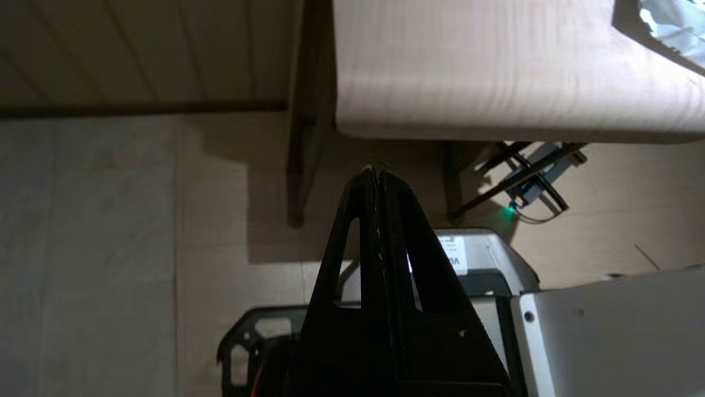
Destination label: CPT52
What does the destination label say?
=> The destination label says CPT52.
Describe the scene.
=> A black, pointed gripper reaches into a dimly lit view of a pale floor beside a panelled wall. A light wooden surface on dark legs is at the top, with a shiny silvery item at its right edge. Grey and black equipment sits lower down, and a small dark device with a green light is near the legs.
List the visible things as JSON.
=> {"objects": ["black gripper", "light wooden seat or tabletop", "dark legs", "grey and black equipment", "small device with a green light", "shiny silvery item", "panelled wall", "floor"]}
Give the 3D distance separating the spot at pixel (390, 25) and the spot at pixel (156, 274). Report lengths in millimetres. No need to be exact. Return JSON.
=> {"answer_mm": 896}
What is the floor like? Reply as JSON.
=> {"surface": "floor", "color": "beige-grey", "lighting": "dim"}
